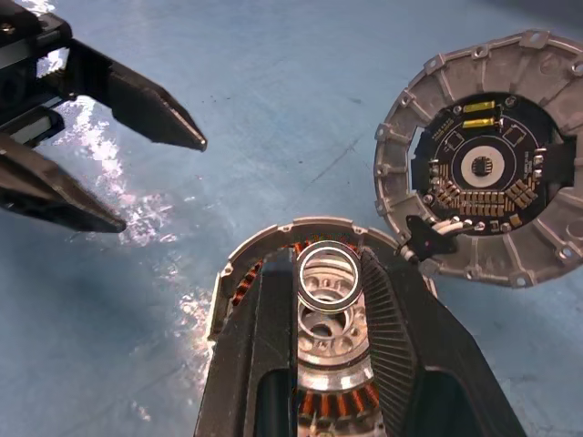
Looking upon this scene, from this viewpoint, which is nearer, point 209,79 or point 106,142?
point 106,142

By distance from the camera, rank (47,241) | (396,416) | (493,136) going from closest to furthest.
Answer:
(396,416), (493,136), (47,241)

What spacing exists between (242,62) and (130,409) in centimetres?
28.3

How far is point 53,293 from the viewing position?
0.180 metres

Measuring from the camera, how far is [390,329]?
0.240ft

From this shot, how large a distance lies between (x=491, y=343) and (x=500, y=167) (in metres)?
0.091

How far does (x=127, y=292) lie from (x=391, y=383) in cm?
15.0

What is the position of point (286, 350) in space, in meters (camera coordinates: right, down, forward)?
(0.000, 0.023, 0.063)

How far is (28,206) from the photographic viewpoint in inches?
4.86

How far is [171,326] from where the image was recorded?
172 mm

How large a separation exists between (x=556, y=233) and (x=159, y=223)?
188 millimetres

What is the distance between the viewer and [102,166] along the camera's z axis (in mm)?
238

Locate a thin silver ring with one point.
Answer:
(301, 279)

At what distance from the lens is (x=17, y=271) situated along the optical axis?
0.612ft

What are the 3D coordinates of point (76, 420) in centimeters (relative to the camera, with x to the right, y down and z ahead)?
(-8.6, 8.2, 14.5)

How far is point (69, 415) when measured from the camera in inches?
5.76

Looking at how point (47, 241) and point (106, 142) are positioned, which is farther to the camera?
point (106, 142)

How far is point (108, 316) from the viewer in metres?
0.174
